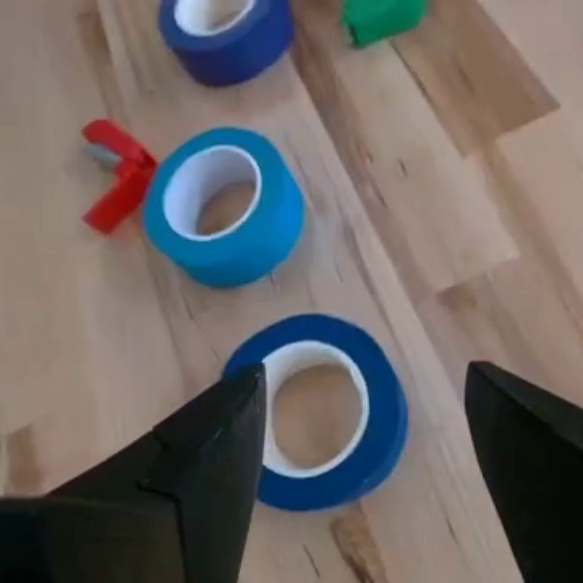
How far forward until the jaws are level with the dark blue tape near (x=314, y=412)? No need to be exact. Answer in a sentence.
For the fingertips to be even with the dark blue tape near (x=314, y=412), the arm must advance 67 mm.
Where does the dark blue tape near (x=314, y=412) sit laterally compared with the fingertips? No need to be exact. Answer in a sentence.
Centering the tool tip on the dark blue tape near (x=314, y=412) calls for a sideways translation of 14 mm left.
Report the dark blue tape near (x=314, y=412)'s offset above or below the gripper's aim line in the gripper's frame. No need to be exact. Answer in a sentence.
In the eye-in-hand camera, the up/down gap between the gripper's aim and the dark blue tape near (x=314, y=412) is 52 mm down.
